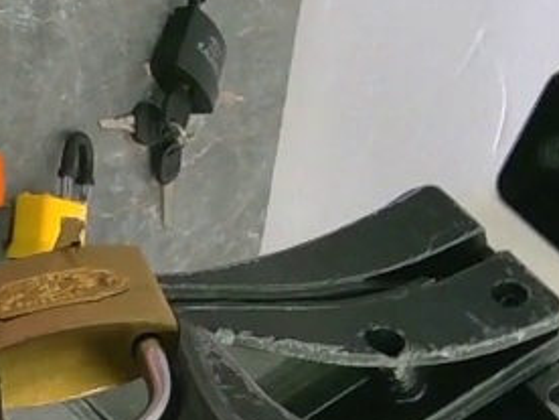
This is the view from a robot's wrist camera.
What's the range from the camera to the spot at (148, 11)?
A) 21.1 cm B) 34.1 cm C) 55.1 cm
C
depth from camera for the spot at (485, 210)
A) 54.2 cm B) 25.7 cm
B
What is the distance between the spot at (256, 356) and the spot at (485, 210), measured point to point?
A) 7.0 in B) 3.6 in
B
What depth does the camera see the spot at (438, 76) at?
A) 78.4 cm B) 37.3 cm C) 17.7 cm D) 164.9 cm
A
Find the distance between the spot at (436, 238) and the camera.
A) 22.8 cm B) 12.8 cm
A
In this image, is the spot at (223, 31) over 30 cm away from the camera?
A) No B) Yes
B
